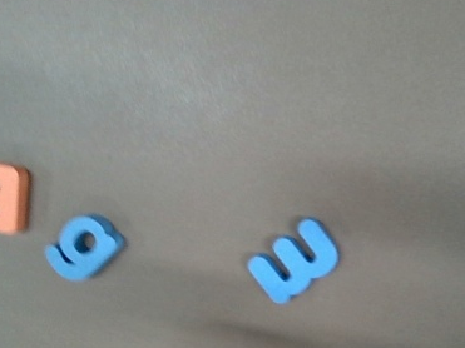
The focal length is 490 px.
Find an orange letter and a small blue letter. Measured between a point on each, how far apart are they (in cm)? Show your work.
Orange letter: at (6, 218), depth ≈ 22.6 cm
Small blue letter: at (282, 287), depth ≈ 21.3 cm
Gap across the image ≈ 13.2 cm
Depth gap = 22.6 - 21.3 = 1.3 cm
Total distance = sqrt(gap across the image^2 + depth gap^2) = sqrt(13.2^2 + 1.3^2) = 13.3 cm
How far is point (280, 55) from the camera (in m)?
0.20
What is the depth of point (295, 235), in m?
0.22
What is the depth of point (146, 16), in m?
0.21
